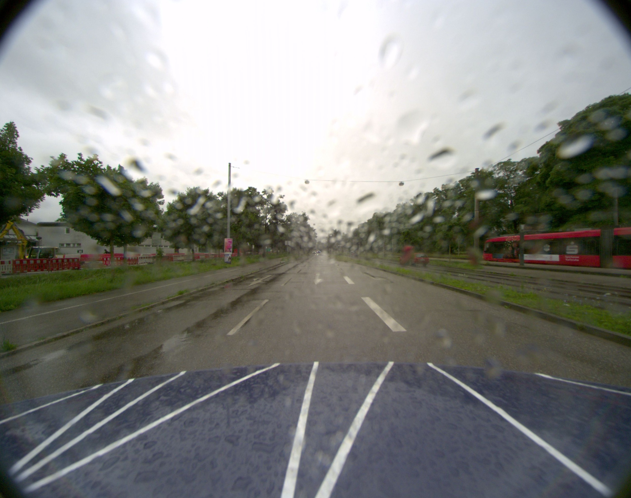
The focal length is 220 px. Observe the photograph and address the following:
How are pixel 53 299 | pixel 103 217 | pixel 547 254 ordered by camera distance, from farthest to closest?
pixel 547 254
pixel 103 217
pixel 53 299

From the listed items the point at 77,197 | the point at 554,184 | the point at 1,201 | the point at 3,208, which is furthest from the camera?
the point at 554,184

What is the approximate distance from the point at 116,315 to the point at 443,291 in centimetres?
1048

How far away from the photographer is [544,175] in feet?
95.8

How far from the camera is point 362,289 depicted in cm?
936

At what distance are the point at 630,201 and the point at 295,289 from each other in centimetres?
3917

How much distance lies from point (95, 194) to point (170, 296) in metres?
4.88

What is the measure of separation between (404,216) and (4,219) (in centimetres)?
7580

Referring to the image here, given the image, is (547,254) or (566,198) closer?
(547,254)

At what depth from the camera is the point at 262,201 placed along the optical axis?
36045 millimetres

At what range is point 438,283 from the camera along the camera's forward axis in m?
9.24

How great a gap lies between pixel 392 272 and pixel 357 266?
6.99 metres

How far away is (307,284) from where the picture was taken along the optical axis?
11.0 m

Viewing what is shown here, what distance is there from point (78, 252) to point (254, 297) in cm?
4629

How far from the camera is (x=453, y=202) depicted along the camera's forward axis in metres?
51.8

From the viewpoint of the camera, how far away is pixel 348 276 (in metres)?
14.0

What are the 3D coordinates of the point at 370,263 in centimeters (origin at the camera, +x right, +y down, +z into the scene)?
(535, 118, 2223)

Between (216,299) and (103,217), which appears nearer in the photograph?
(216,299)

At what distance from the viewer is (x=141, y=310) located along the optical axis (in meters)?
6.33

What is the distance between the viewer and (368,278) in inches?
501

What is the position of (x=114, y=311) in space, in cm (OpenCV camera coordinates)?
(-576, 171, 629)

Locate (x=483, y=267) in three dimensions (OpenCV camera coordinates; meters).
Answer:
(14.27, 1.34, 18.95)

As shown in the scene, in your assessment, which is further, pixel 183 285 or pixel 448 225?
pixel 448 225
